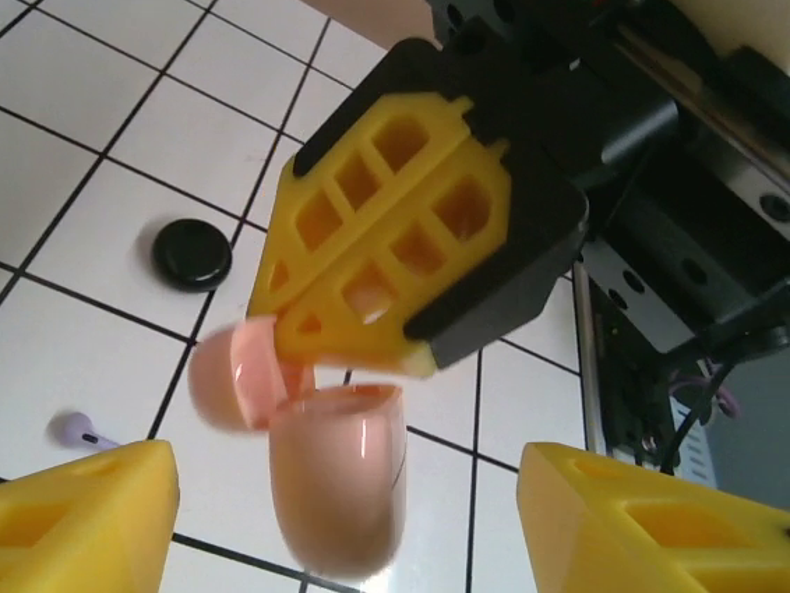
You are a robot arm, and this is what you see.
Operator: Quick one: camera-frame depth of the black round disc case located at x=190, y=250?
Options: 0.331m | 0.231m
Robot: 0.331m
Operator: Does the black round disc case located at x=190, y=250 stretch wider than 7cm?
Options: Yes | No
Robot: No
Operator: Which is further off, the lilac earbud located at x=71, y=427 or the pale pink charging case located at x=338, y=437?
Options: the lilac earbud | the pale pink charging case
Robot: the lilac earbud
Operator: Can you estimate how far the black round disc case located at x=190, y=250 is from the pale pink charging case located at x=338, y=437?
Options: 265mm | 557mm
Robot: 265mm
